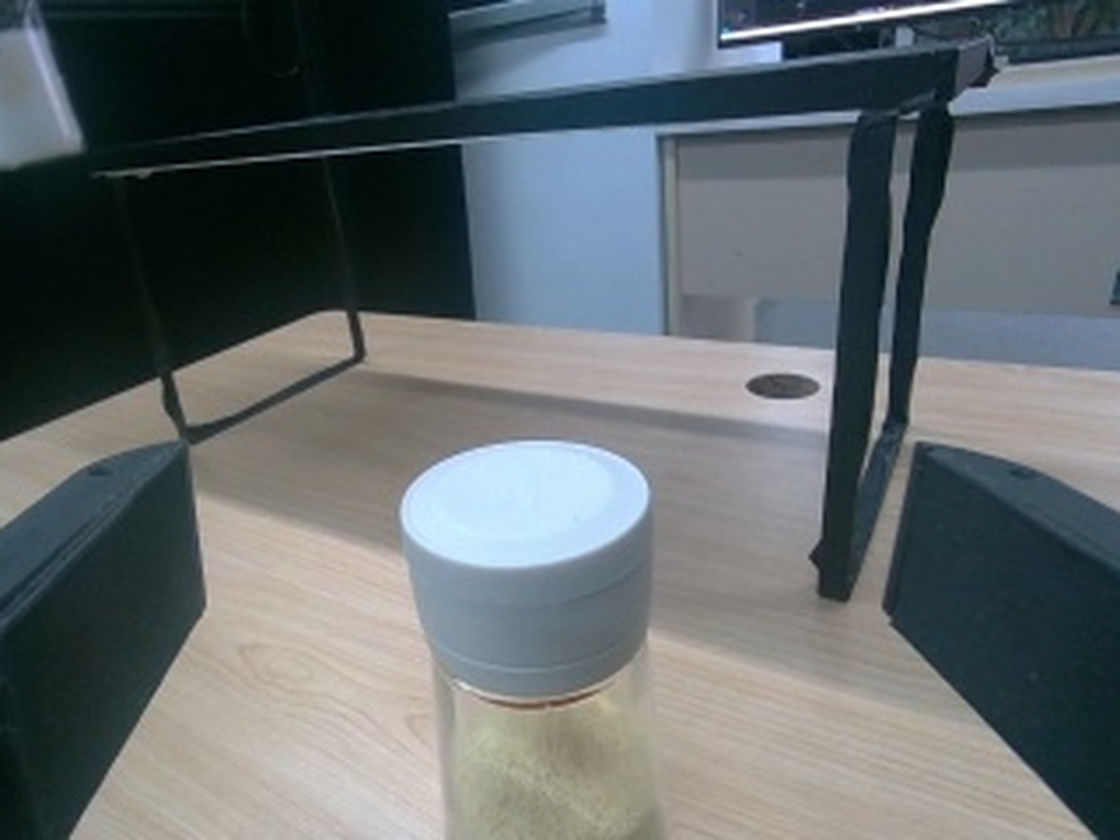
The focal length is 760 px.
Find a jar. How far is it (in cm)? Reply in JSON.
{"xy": [523, 516], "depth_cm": 20.2}
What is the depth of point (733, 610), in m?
0.394
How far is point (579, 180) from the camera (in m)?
1.920
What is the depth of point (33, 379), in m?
1.354
